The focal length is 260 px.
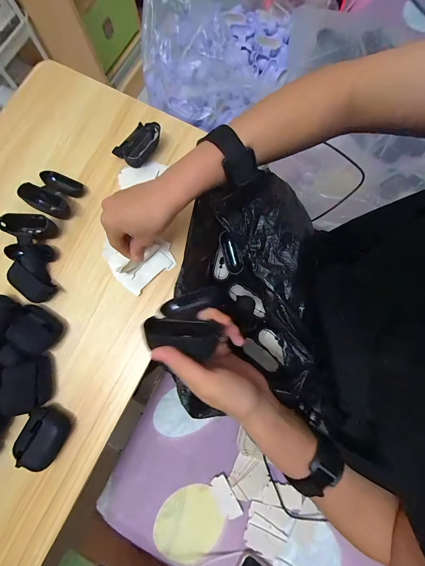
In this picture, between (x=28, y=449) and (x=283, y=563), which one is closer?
(x=28, y=449)

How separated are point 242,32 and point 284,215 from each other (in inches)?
24.50

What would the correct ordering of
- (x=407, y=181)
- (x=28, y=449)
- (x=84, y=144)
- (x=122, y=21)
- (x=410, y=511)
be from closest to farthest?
(x=410, y=511) < (x=28, y=449) < (x=84, y=144) < (x=407, y=181) < (x=122, y=21)

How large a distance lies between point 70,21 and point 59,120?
29.56 inches

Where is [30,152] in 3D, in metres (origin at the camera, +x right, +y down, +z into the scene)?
(-0.287, -0.206, 0.402)

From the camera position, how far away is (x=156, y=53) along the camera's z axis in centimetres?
62.1

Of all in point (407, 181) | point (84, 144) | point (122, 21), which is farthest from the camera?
point (122, 21)

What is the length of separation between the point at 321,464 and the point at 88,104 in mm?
572

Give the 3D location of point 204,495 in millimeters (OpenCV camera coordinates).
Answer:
(-13, 369, 444)

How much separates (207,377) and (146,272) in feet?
0.661

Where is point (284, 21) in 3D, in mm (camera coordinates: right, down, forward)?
(191, -694, 676)

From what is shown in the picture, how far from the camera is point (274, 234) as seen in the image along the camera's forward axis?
1.112 ft

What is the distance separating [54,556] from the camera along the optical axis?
36.9cm

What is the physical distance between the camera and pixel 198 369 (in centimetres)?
20.9

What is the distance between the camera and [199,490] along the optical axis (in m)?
0.445

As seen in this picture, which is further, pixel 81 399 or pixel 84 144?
pixel 84 144

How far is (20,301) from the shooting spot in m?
0.344

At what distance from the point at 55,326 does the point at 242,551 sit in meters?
0.471

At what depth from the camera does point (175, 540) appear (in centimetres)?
41.5

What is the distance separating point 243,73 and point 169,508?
0.930 metres

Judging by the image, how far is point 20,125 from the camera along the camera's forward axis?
41.0cm

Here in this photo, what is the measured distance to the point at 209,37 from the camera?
1.811 ft
